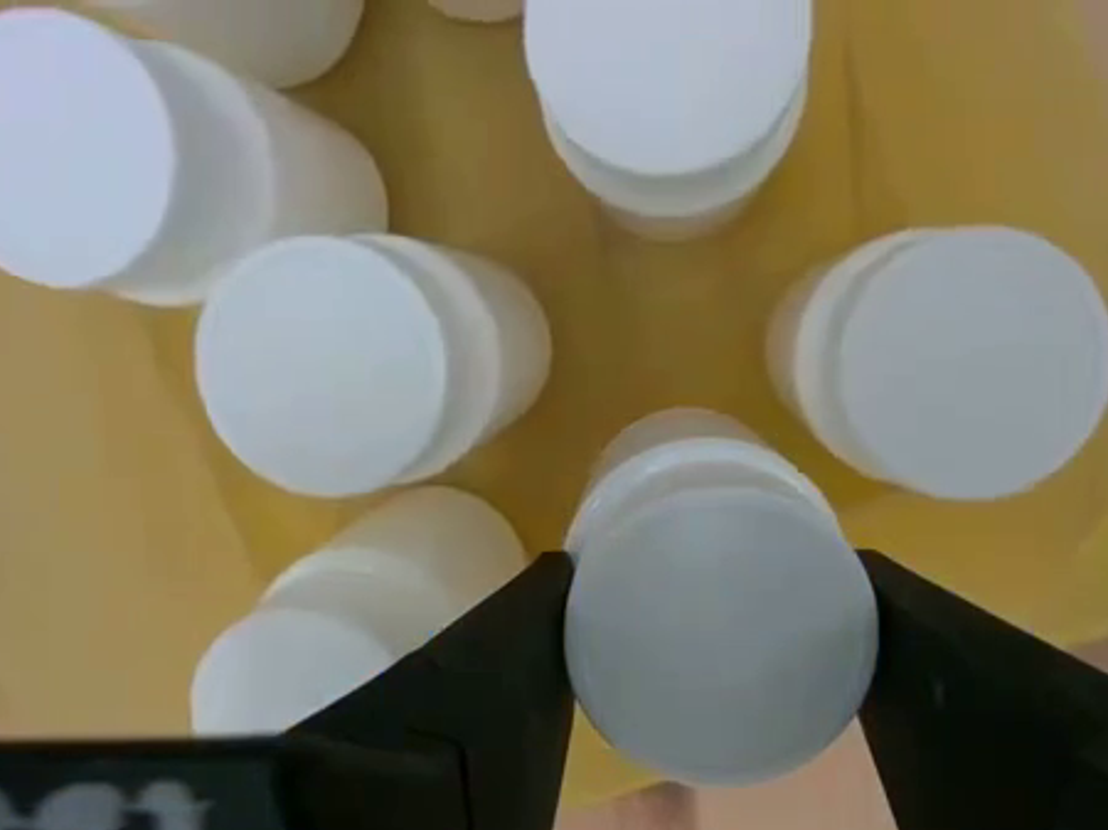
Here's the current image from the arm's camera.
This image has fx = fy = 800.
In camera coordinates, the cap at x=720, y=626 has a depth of 8.9 cm.
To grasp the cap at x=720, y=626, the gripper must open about 3.5 cm.
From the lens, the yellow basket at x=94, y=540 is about 19.1 cm away.
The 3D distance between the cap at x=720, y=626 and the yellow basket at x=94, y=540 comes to 17.4 cm.
